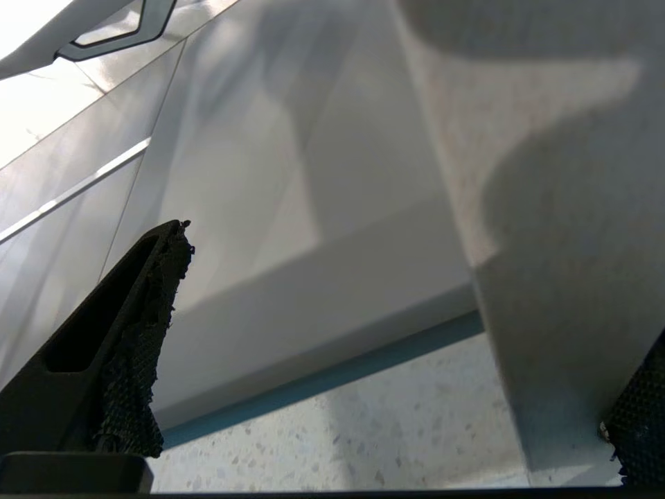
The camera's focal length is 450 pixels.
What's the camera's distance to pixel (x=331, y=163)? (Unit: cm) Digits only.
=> 27.0
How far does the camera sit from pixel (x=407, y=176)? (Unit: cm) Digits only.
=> 23.0
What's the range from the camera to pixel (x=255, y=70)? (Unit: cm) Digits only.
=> 43.9
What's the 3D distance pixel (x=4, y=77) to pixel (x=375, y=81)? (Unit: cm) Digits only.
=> 55.5
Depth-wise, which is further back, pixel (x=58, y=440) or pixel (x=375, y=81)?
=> pixel (x=375, y=81)
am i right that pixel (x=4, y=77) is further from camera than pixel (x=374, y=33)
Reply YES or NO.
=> YES
